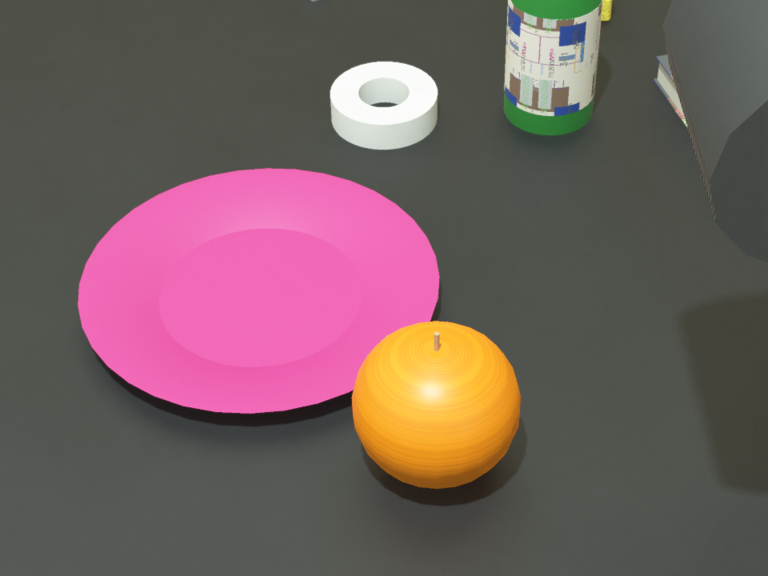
d(the plate at [254, 289], the surface at [634, 575]): 11 in.
the surface at [502, 0] distance from the surface at [366, 72]: 6 in.
larger camera distance the plate at [254, 289] or the surface at [634, 575]: The plate at [254, 289].
sensor-to-surface at [202, 236] distance: 35 in.
range the surface at [330, 239] to the surface at [434, 98]: 5 in.
the surface at [441, 453] observed depth: 28 in.
measured depth of the surface at [502, 0]: 43 in.
the surface at [366, 72] depth: 39 in.
